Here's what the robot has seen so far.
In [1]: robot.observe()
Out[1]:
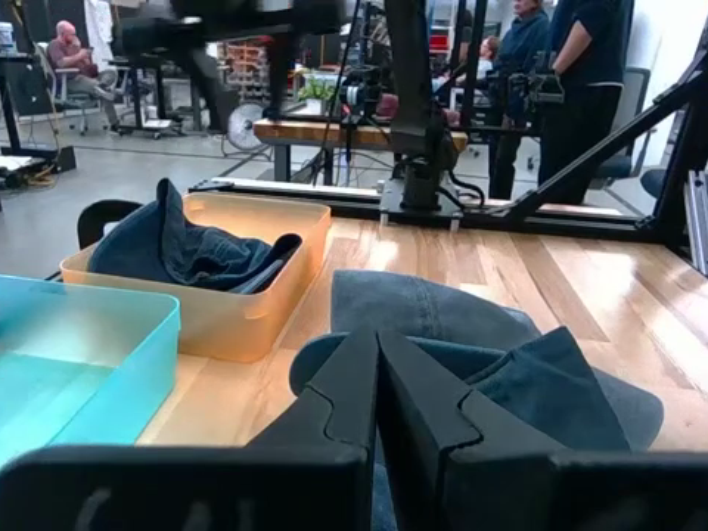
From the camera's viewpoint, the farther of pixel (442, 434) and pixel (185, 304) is pixel (185, 304).
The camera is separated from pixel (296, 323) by 45.8 centimeters.
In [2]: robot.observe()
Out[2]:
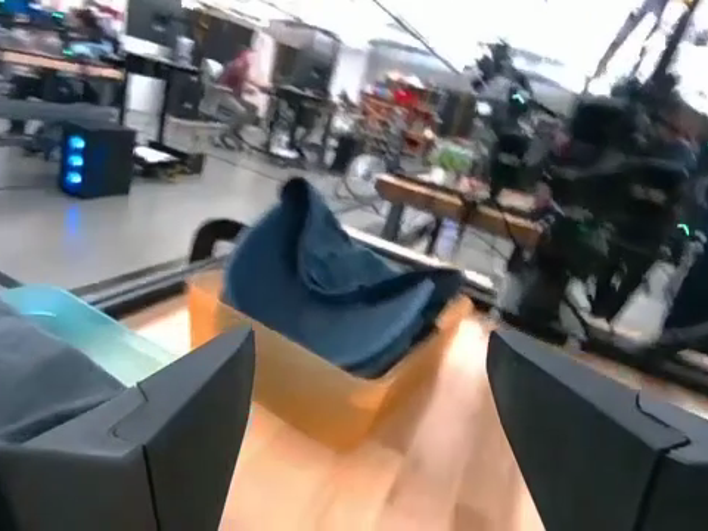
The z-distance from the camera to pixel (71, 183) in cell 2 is 304.9 centimeters.
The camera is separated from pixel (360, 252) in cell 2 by 51.8 centimeters.
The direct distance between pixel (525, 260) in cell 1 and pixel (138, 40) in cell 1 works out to 50.9 centimeters.
